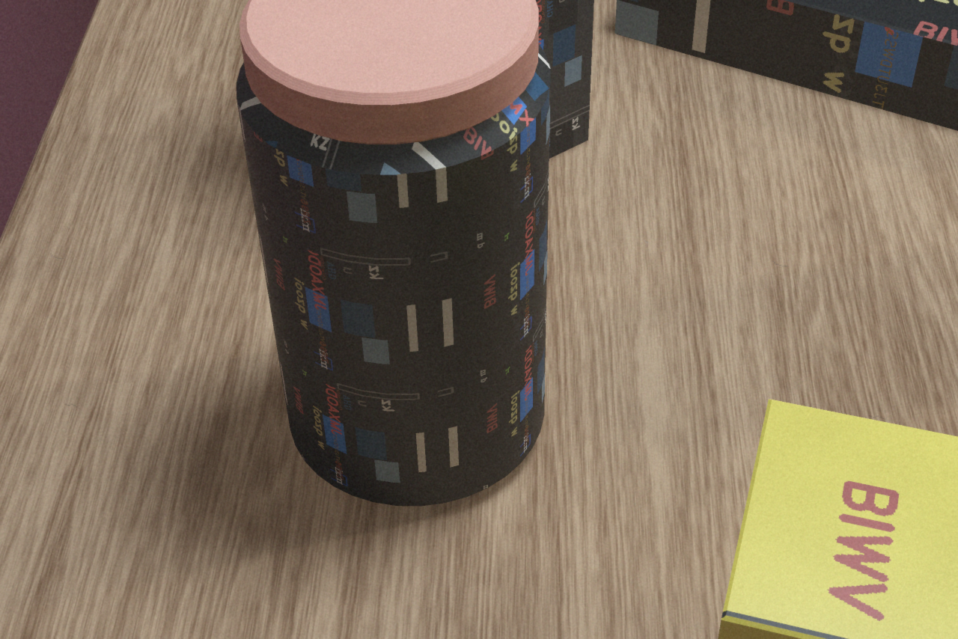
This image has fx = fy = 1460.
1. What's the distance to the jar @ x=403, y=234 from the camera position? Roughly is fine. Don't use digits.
thirty-six centimetres
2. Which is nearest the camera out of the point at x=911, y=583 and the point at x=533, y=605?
the point at x=911, y=583
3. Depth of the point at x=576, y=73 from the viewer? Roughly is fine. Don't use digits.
fifty-five centimetres
